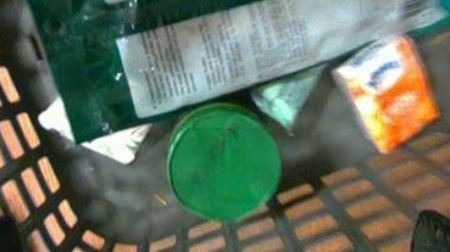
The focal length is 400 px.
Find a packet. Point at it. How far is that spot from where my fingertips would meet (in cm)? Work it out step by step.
Where the fingertips would meet: pixel (216, 235), depth ≈ 9.5 cm
Packet: pixel (382, 77), depth ≈ 28.7 cm
Forward = object depth - fingertip depth = 28.7 - 9.5 = 19.2 cm
Right of the fingertips ≈ 11.9 cm
Down from the fingertips ≈ -4.7 cm
Total distance = sqrt(forward^2 + right^2 + down^2) = sqrt(19.2^2 + 11.9^2 + (-4.7)^2) = 23.1 cm
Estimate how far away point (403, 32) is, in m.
0.293
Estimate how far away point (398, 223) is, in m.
0.230
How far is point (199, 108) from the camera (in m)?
0.247
